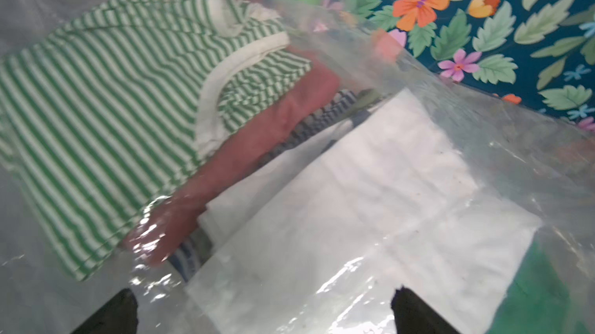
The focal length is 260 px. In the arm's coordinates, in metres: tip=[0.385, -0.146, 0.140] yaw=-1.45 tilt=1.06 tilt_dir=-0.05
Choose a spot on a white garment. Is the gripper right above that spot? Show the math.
White garment: at (385, 217)
Going straight down, the gripper lands at: (233, 312)
Offset right in the image: about 0.103 m
Offset up in the image: about 0.056 m
Image right, in the arm's axes = (cos(yaw), sin(yaw)) = (cos(-1.45), sin(-1.45)) = (0.121, -0.993)
Image up, in the arm's axes = (-sin(yaw), cos(yaw)) = (0.993, 0.121)
Move = offset right * image right + offset up * image up = 0.103 * (0.121, -0.993) + 0.056 * (0.993, 0.121) = (0.068, -0.096) m
New position = tip + move = (0.385, -0.146) + (0.068, -0.096) = (0.453, -0.242) m
Distance to move = sqrt(0.068^2 + (-0.096)^2) = 0.118 m
Lined up (within 0.02 m)? 0.118 >= 0.02, so no
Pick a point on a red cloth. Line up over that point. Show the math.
Red cloth: at (268, 129)
Going straight down, the gripper lands at: (233, 312)
Offset right in the image: about 0.018 m
Offset up in the image: about 0.129 m
Image right, in the arm's axes = (cos(yaw), sin(yaw)) = (cos(-1.45), sin(-1.45)) = (0.121, -0.993)
Image up, in the arm's axes = (-sin(yaw), cos(yaw)) = (0.993, 0.121)
Move = offset right * image right + offset up * image up = 0.018 * (0.121, -0.993) + 0.129 * (0.993, 0.121) = (0.130, -0.002) m
New position = tip + move = (0.385, -0.146) + (0.130, -0.002) = (0.515, -0.148) m
Distance to move = sqrt(0.130^2 + (-0.002)^2) = 0.130 m
Already lined up (within 0.02 m)? 0.130 >= 0.02, so no
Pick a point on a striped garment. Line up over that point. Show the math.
Striped garment: at (103, 111)
Going straight down, the gripper lands at: (233, 312)
Offset right in the image: about -0.113 m
Offset up in the image: about 0.126 m
Image right, in the arm's axes = (cos(yaw), sin(yaw)) = (cos(-1.45), sin(-1.45)) = (0.121, -0.993)
Image up, in the arm's axes = (-sin(yaw), cos(yaw)) = (0.993, 0.121)
Move = offset right * image right + offset up * image up = -0.113 * (0.121, -0.993) + 0.126 * (0.993, 0.121) = (0.111, 0.127) m
New position = tip + move = (0.385, -0.146) + (0.111, 0.127) = (0.496, -0.019) m
Distance to move = sqrt(0.111^2 + 0.127^2) = 0.169 m
Already lined up (within 0.02 m)? 0.169 >= 0.02, so no
